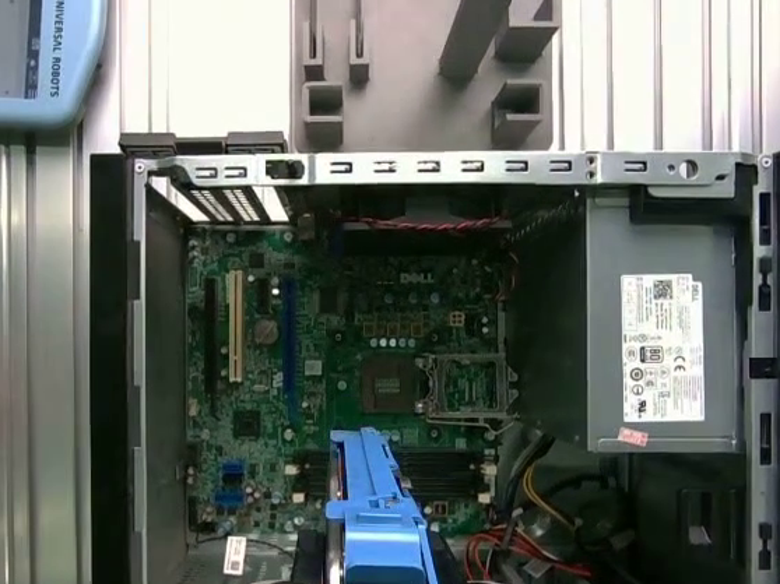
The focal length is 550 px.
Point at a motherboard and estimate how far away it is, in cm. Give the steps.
Location: (319, 334)
Opposite edges: (187, 379), (508, 381)
Apparent size = sqrt((508 - 187)**2 + (381 - 379)**2) = 321 px
Physical size ~ 24.6 cm
Distance = focal length * physical size / apparent size = 550 * 24.6 / 321 = 42.1 cm
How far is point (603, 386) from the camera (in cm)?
28.9
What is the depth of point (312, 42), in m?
0.426
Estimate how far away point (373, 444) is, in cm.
21.7
